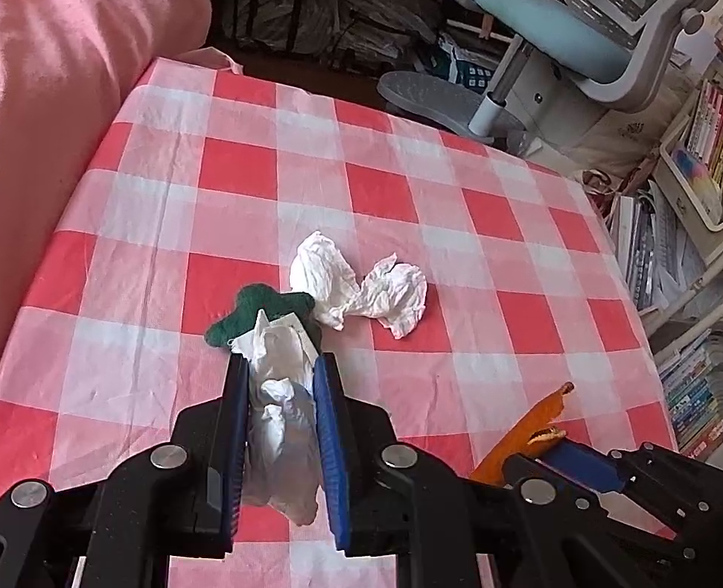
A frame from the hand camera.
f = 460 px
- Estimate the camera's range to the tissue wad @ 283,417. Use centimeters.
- about 10.4 centimeters
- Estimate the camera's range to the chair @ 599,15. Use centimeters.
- about 59.0 centimeters
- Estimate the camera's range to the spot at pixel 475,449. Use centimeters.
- about 26.0 centimeters
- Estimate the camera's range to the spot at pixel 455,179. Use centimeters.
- about 40.5 centimeters
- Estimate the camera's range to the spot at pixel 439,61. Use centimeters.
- about 133.9 centimeters
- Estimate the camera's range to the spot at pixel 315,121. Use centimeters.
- about 37.3 centimeters
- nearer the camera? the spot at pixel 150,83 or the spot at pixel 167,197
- the spot at pixel 167,197
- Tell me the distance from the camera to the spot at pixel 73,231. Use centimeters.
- about 22.7 centimeters
